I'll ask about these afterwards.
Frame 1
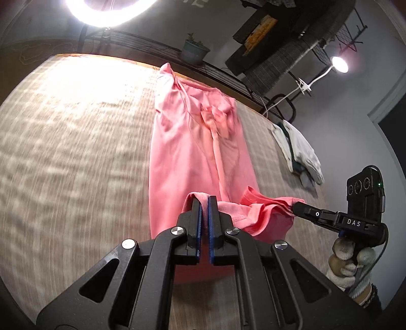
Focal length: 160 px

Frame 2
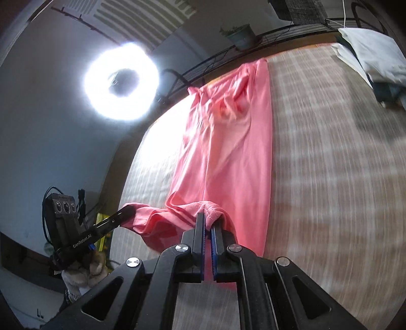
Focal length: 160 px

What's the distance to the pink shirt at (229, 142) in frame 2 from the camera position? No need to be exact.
260 millimetres, roughly.
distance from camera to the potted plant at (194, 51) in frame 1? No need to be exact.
Approximately 673 millimetres.
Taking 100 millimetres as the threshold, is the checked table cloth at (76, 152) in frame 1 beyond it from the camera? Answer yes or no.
yes
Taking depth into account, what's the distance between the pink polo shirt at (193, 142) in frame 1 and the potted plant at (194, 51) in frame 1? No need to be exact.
Around 678 millimetres, point to point.
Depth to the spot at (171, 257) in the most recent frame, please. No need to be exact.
67 millimetres or so.
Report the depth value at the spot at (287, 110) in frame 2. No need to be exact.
The spot at (287, 110) in frame 2 sits about 202 millimetres away.
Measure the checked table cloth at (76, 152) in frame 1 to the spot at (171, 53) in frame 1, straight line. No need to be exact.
About 796 millimetres.
